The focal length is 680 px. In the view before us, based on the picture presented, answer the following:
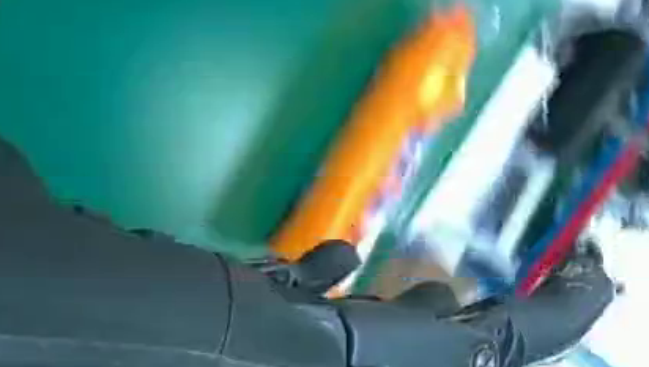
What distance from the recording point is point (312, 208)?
58.7cm

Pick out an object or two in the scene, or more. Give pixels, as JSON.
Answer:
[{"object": "orange bottle", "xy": [378, 142]}]

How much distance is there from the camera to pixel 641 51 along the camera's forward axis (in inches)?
41.57

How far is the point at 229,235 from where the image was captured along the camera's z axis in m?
0.569

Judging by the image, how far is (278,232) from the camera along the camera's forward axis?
0.623 metres

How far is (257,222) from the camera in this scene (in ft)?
1.938
